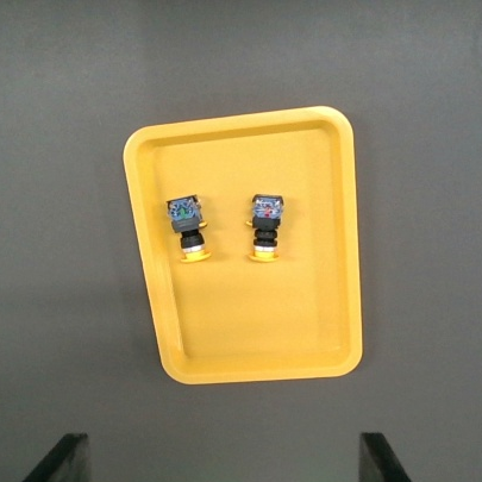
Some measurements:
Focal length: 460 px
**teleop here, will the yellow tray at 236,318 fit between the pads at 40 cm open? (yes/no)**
yes

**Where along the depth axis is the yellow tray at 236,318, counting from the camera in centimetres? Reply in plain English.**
The camera is separated from the yellow tray at 236,318 by 61.9 cm.

